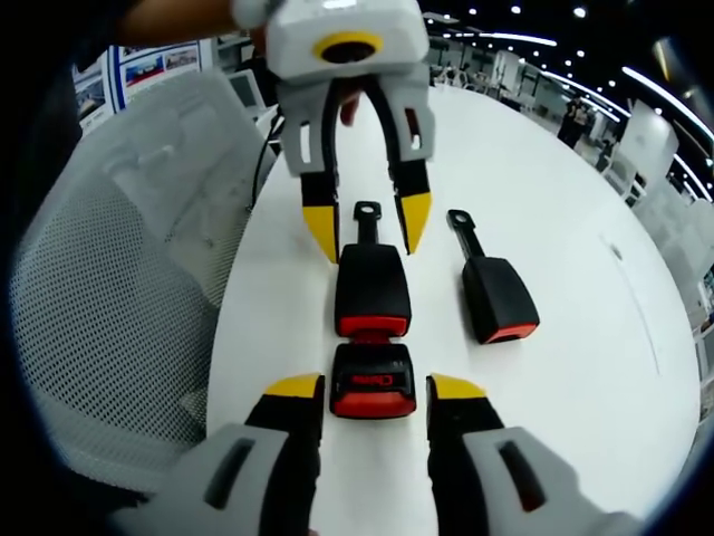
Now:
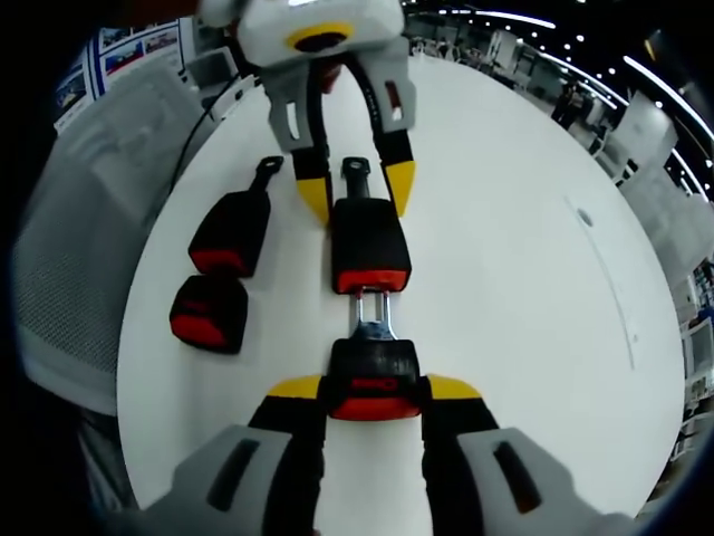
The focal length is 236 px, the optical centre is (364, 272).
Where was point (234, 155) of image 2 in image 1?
hidden
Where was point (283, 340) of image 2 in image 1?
hidden
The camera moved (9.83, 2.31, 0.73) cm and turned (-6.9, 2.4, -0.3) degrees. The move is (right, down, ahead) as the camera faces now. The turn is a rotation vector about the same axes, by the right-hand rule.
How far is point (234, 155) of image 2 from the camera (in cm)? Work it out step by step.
Same point in image 1: hidden, so can't triangulate
Estimated depth ≈ 23.7 cm
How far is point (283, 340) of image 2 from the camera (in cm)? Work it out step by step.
Same point in image 1: hidden, so can't triangulate
Estimated depth ≈ 14.2 cm
